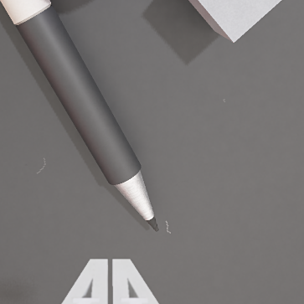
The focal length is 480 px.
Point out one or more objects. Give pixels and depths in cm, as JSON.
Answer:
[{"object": "marker", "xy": [77, 91], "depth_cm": 21.5}]

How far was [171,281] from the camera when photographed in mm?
284

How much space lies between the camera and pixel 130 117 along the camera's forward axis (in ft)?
0.796

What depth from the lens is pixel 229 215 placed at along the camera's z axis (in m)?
0.271

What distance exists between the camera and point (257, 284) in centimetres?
29.2

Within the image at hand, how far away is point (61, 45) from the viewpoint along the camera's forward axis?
0.208 metres

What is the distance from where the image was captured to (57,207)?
0.843ft

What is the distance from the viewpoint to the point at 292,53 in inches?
9.47
